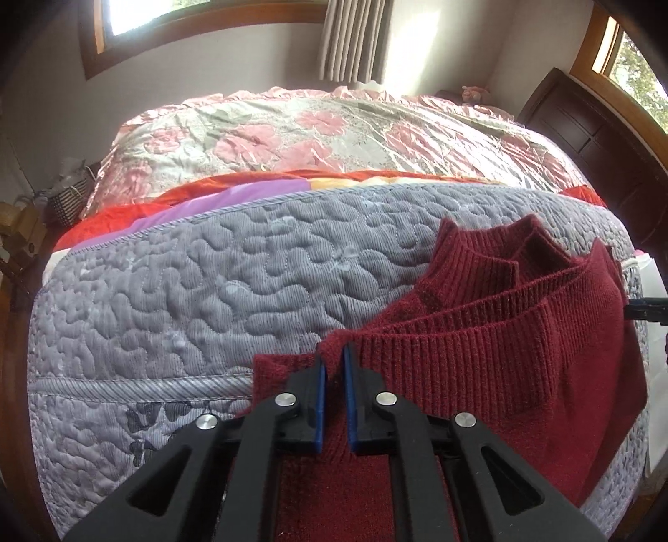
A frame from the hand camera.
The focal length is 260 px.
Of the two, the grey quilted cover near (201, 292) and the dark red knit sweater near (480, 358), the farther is the grey quilted cover.
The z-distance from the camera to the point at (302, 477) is 11.0 cm.
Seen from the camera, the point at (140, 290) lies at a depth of 15.1 cm.
